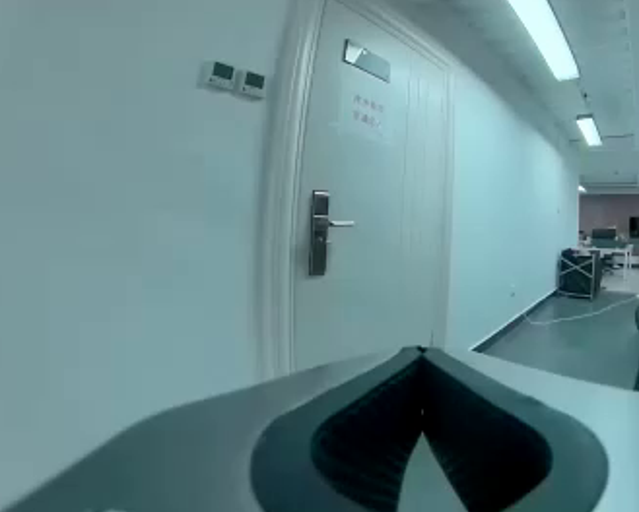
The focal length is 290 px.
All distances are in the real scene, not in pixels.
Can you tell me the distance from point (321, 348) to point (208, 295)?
498 mm

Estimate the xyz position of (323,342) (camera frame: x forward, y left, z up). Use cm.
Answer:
(122.3, -0.7, -35.1)

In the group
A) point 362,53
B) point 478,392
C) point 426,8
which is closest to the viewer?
point 478,392

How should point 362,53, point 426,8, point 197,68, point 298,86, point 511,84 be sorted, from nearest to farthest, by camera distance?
point 197,68 < point 298,86 < point 362,53 < point 426,8 < point 511,84

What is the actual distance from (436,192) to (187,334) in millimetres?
1310

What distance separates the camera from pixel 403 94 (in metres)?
1.268

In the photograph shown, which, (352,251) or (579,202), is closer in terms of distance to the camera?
(352,251)

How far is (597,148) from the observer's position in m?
2.769

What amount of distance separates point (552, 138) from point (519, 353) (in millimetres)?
2703

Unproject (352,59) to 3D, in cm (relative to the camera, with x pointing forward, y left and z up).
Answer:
(108.7, -9.3, 83.0)

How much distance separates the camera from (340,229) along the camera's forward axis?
119.9 cm

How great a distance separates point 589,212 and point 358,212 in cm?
454.7

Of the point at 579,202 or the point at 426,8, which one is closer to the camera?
the point at 426,8

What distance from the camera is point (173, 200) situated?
0.869 m

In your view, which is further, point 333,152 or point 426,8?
point 426,8

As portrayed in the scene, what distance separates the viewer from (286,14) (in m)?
0.904

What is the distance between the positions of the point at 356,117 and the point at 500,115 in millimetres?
1498

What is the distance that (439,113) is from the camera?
4.667 feet

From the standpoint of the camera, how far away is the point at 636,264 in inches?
110.94

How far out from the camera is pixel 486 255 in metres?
1.866

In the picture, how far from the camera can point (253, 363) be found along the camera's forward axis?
3.519 feet

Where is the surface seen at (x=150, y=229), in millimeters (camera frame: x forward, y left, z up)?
(848, 485, 62)

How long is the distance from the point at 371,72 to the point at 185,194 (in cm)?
92.0
